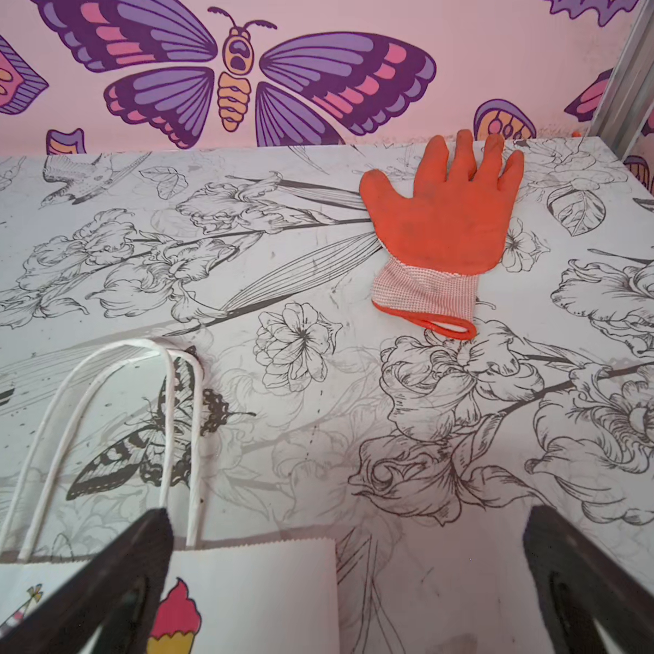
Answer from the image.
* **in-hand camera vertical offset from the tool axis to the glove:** Up 22 millimeters
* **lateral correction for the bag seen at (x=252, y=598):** Left 39 millimeters
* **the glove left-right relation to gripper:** Right
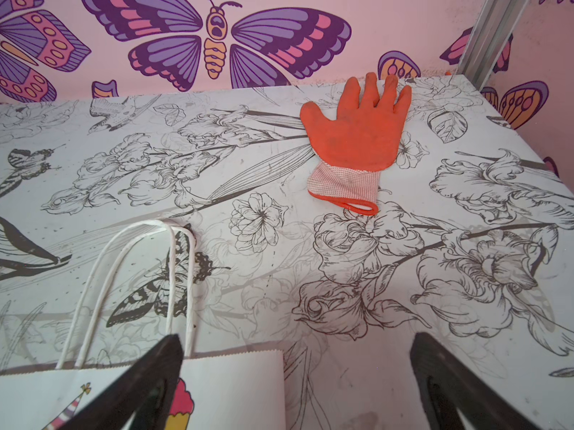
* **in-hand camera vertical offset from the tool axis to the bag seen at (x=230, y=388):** Down 68 millimeters
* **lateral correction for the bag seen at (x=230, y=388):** Left 40 millimeters
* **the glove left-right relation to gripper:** Right
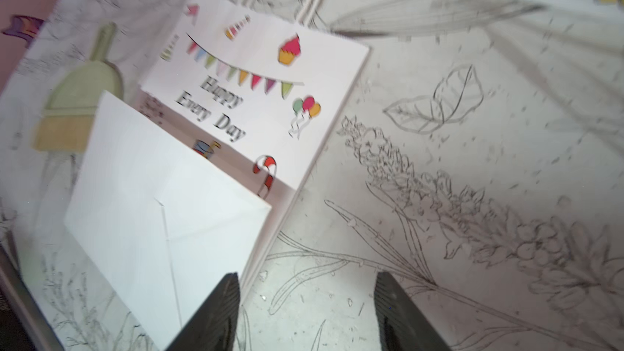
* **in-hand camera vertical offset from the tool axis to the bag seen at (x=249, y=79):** Up 37 millimeters
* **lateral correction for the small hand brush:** Left 281 millimeters
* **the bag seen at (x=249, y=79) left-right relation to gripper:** Left
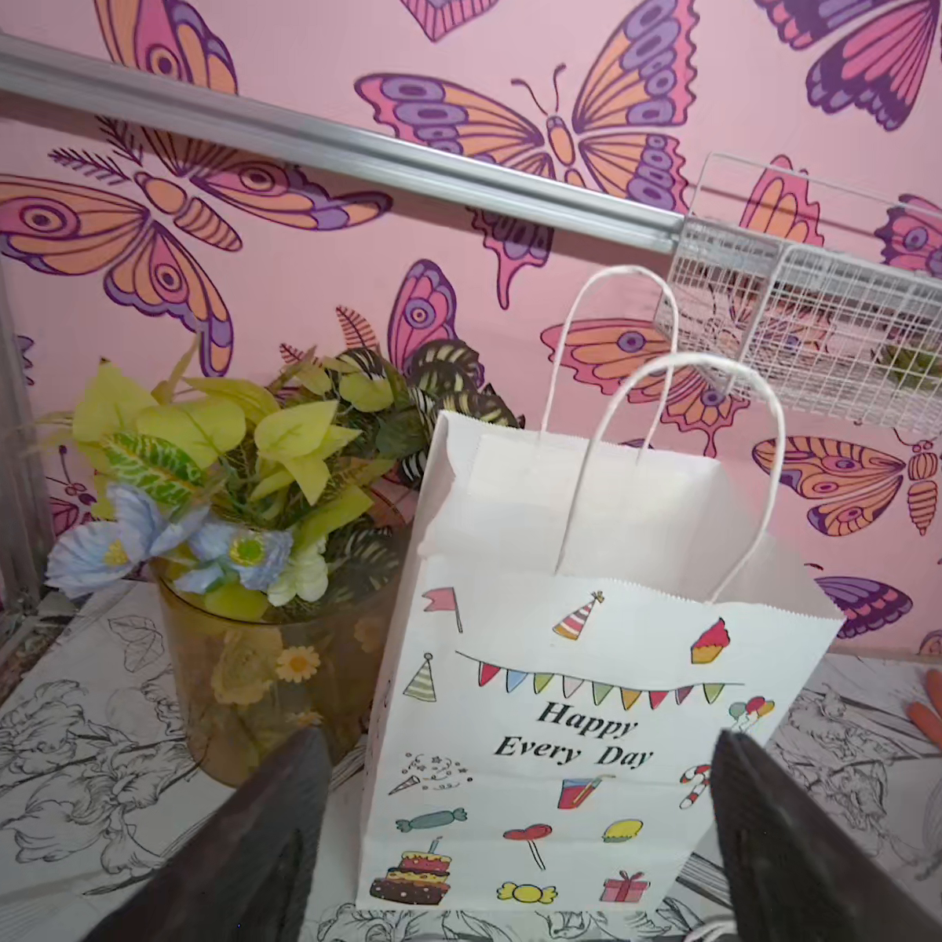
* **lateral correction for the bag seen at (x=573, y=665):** Right 23 millimeters
